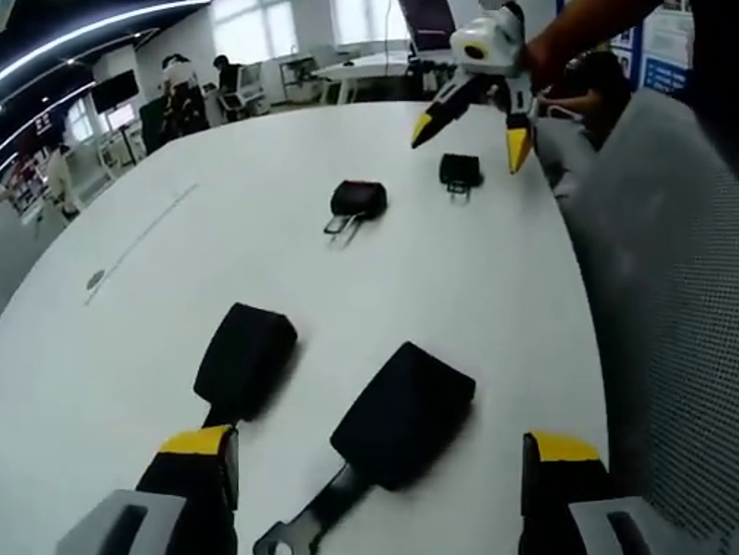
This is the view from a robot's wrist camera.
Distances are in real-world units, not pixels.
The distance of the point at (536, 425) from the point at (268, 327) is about 17.9 cm.
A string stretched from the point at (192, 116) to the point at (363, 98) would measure 167.2 cm.
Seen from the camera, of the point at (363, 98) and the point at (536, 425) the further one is the point at (363, 98).
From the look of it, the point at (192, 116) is 233.5 cm from the camera.
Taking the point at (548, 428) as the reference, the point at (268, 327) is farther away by 4.6 cm.
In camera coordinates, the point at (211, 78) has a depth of 391.1 cm.
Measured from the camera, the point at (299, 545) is 11.7 cm away.
